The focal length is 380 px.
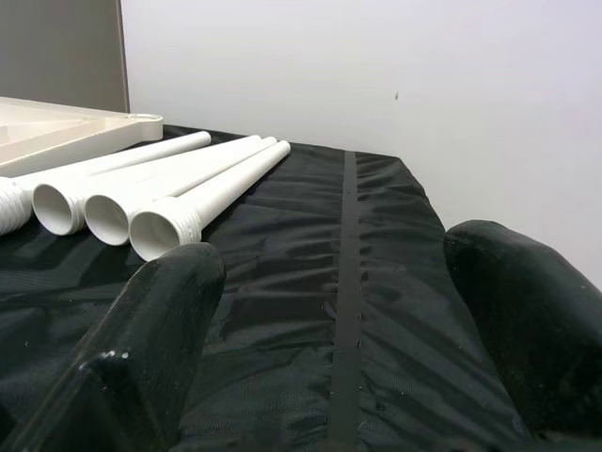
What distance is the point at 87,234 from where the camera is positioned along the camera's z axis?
0.294m

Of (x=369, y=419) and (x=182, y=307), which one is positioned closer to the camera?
(x=182, y=307)

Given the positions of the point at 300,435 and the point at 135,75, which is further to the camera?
the point at 135,75

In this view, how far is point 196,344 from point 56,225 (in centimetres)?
25.9

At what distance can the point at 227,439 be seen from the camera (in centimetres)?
13.9

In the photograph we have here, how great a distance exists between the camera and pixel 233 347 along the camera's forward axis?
0.190m

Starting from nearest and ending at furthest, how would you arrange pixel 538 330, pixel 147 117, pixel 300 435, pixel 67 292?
1. pixel 538 330
2. pixel 300 435
3. pixel 67 292
4. pixel 147 117

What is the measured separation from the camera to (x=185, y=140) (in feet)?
1.640

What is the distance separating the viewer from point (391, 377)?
18.3 centimetres

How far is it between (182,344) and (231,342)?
12.9 centimetres

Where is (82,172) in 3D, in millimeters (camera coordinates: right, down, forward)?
(-178, -40, 306)

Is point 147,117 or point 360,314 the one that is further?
point 147,117

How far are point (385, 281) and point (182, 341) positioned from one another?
21.2cm

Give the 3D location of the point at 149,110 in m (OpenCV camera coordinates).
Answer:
(-0.305, -0.221, 0.751)

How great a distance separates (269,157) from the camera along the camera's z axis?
487 millimetres

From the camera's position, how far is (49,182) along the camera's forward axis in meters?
0.274

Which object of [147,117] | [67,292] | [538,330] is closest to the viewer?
[538,330]

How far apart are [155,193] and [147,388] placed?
9.72 inches

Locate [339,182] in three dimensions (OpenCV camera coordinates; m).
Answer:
(0.048, -0.053, 0.503)

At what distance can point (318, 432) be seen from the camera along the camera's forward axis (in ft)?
0.488

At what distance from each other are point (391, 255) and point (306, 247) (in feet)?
0.230

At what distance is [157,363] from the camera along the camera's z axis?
0.207 feet

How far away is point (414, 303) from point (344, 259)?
0.071 meters
